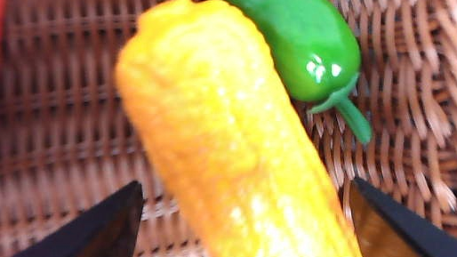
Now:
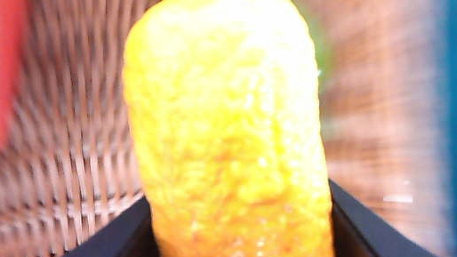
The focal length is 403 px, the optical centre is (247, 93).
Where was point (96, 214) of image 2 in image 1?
hidden
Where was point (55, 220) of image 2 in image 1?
hidden
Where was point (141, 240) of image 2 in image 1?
on the gripper
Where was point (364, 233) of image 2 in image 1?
on the gripper
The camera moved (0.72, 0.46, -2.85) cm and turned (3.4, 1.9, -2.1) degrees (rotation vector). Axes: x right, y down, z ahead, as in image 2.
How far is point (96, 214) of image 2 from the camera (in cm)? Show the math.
In image 1: hidden, so can't triangulate
Depth by eye ≈ 17.8 cm
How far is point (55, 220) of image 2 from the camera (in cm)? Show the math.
In image 1: hidden, so can't triangulate
Depth by eye ≈ 17.3 cm
